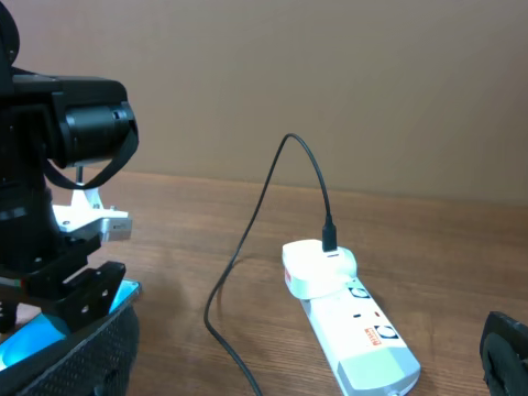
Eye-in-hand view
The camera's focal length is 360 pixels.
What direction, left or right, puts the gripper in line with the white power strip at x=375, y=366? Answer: Right.
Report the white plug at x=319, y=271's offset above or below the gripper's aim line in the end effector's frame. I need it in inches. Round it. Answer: 5 inches down.
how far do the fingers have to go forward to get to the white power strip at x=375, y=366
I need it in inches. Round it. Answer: 5 inches.
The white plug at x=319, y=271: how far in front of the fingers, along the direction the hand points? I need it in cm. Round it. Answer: 21 centimeters.
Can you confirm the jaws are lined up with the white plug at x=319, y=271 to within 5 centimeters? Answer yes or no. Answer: No.
